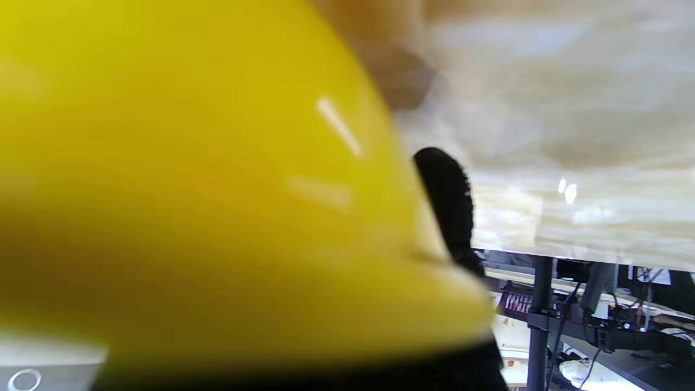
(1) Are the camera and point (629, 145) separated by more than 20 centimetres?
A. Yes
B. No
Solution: B. No
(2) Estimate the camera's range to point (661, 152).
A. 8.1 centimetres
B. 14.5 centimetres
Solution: A. 8.1 centimetres
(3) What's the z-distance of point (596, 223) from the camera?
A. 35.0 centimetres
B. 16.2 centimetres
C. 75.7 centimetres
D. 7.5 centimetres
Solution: B. 16.2 centimetres
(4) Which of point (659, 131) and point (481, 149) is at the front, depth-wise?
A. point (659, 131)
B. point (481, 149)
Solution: A. point (659, 131)
